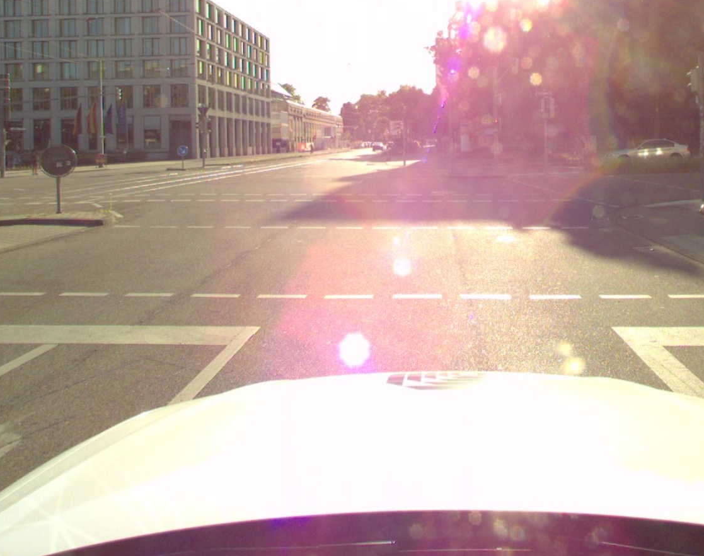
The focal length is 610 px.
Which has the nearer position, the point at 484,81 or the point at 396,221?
the point at 396,221

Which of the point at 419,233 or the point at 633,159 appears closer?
the point at 419,233

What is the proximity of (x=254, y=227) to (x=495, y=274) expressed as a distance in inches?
224

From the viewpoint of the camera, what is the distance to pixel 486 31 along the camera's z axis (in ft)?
141

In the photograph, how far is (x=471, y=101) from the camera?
4358cm

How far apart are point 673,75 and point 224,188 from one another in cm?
3336

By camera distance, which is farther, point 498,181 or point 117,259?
point 498,181

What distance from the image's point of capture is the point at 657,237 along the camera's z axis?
9.47 m

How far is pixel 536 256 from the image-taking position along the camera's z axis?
27.5ft

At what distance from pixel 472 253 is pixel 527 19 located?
38.3m

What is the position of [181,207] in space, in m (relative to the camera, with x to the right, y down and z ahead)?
(-4.08, -1.74, 15.44)

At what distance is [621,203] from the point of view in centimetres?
1435

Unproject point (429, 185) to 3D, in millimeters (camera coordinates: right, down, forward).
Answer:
(2691, -3093, 20822)

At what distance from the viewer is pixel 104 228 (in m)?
12.0

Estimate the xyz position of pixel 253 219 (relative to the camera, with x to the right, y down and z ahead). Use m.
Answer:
(-1.98, -1.22, 12.98)

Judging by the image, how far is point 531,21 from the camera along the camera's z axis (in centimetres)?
4071

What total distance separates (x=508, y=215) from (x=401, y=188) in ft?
24.0

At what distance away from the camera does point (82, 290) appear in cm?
719

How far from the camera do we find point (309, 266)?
814 centimetres

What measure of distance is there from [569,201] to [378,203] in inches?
194

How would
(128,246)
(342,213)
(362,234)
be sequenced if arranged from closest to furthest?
(128,246) → (362,234) → (342,213)

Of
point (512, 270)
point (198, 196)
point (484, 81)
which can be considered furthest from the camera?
point (484, 81)

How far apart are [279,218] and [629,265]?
24.5 feet
